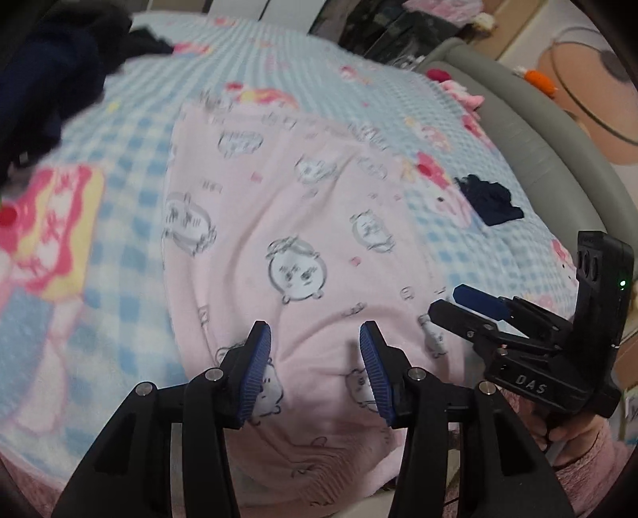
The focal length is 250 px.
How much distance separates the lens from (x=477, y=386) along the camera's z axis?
0.064 metres

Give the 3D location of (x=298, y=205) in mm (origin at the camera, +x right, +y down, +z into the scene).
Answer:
(-11, -46, 186)

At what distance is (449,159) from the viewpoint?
53.2 centimetres

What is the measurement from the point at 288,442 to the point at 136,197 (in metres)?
0.175

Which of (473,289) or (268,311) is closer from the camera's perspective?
(268,311)

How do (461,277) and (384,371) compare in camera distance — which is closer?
(384,371)

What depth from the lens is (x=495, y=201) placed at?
45.6cm

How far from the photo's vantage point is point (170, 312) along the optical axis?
11.0 cm

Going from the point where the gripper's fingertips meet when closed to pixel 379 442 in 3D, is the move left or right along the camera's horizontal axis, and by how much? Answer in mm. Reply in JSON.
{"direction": "right", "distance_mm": 41}

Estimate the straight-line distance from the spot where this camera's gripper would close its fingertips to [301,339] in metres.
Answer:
0.010

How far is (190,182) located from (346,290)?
0.445 ft

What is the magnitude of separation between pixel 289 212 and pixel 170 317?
110 millimetres

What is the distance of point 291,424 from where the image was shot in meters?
0.109

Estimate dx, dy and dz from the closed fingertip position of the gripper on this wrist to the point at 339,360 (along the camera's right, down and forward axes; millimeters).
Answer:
(16, 22, 7)

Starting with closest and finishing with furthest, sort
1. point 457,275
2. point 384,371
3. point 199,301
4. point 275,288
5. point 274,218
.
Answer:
1. point 384,371
2. point 199,301
3. point 275,288
4. point 274,218
5. point 457,275

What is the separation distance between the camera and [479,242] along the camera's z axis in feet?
1.064

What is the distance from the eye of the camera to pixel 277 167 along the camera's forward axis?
0.200 meters

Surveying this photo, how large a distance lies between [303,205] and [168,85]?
28.0cm

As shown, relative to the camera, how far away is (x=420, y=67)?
99.6 cm

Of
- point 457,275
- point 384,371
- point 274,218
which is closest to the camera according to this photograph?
point 384,371

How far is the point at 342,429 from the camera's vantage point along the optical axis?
117 millimetres

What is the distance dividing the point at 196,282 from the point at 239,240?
3.9 cm

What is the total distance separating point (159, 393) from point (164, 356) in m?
0.040

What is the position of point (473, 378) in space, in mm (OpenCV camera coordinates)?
(158, 112, 186)

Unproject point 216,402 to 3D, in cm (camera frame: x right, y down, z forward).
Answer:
(-3.0, 4.3, 6.5)

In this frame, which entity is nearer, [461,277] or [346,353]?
[346,353]

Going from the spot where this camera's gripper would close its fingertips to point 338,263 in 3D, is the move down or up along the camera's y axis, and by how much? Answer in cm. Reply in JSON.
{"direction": "up", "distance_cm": 3.6}
